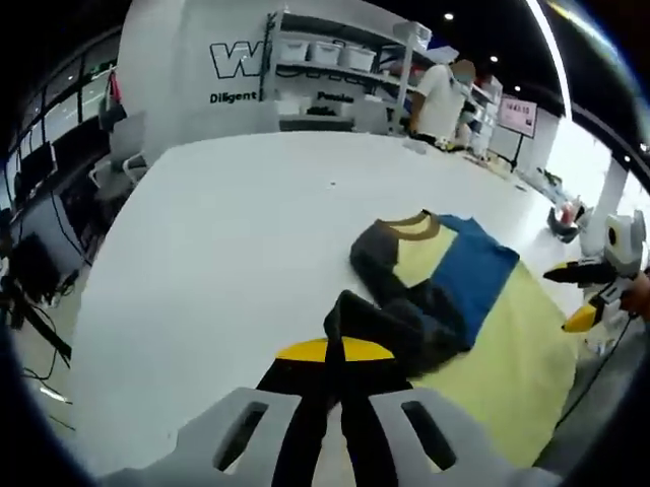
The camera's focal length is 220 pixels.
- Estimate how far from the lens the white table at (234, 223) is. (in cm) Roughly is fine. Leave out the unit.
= 30
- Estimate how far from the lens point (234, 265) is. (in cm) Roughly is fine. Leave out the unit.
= 24
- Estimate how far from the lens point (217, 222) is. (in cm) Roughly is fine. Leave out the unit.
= 30
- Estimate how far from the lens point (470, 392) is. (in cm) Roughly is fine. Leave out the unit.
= 14
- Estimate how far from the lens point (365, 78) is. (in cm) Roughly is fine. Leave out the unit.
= 227
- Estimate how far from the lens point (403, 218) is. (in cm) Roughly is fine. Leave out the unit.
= 37
